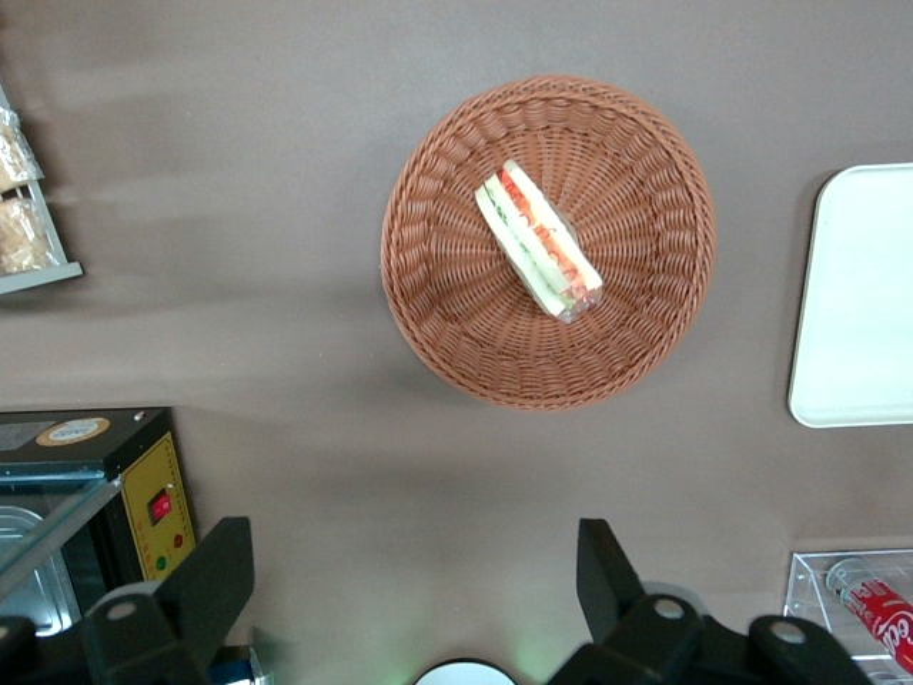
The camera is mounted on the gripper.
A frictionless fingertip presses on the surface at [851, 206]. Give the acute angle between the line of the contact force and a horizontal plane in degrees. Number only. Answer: 89
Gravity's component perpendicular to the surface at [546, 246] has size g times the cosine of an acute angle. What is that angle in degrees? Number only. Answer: 44
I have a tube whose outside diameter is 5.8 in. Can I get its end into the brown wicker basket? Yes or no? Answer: yes
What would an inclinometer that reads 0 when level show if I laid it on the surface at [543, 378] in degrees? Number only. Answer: 53
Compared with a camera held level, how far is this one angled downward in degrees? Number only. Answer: 73
